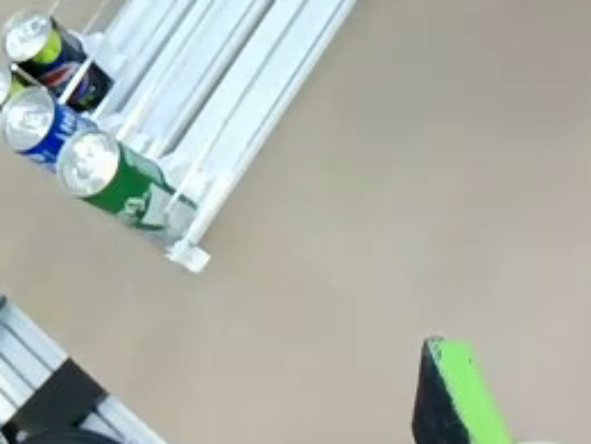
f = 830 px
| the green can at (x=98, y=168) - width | 0.046 meters |
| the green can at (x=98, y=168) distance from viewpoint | 0.572 meters |
